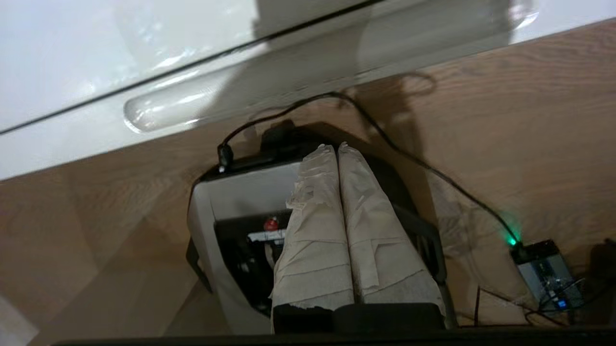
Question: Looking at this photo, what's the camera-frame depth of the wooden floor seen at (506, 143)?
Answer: The range from the camera to the wooden floor seen at (506, 143) is 665 millimetres.

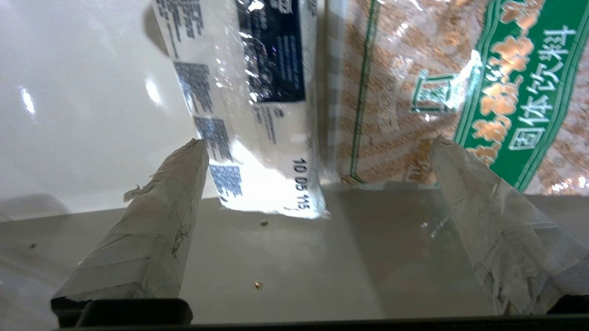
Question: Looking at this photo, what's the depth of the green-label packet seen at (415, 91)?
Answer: The range from the camera to the green-label packet seen at (415, 91) is 202 millimetres.

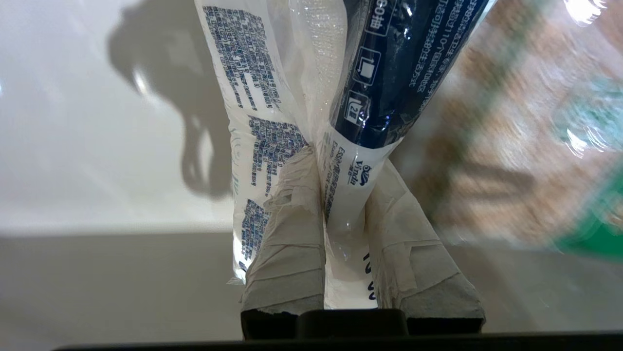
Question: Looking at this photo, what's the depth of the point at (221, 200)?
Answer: The range from the camera to the point at (221, 200) is 206 millimetres.

